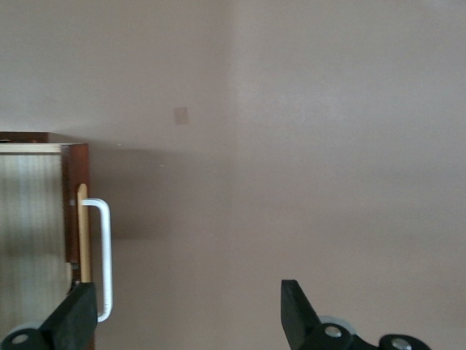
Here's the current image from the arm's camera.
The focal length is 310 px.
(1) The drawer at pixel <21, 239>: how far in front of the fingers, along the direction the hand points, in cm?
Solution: 25.1
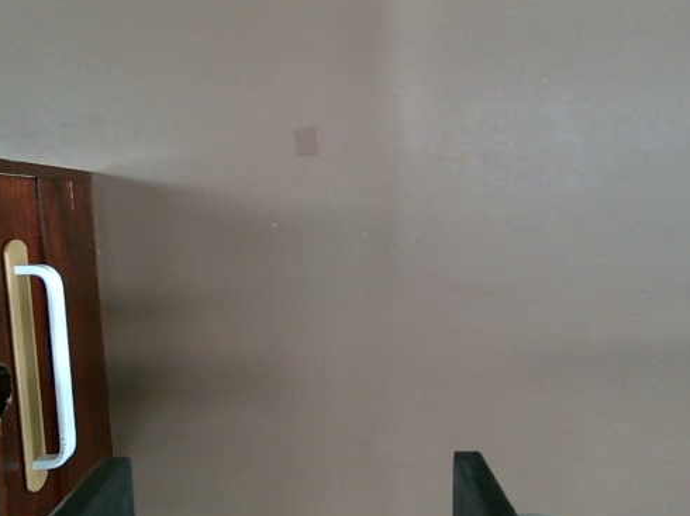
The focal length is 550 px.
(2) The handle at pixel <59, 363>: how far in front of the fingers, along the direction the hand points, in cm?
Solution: 26.8
